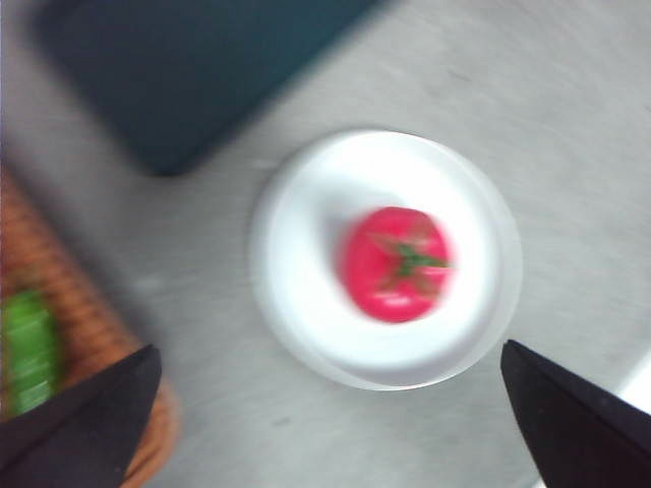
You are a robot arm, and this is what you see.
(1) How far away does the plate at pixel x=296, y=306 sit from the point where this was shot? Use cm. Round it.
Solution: About 34 cm.
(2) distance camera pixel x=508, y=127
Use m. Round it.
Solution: It's 0.37 m away.
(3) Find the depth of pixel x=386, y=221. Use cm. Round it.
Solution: That's 29 cm.
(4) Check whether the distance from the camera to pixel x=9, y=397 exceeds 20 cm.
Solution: Yes
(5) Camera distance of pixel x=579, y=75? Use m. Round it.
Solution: Maybe 0.38 m.
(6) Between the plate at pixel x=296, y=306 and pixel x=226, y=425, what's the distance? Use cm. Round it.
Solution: About 10 cm, straight-line.
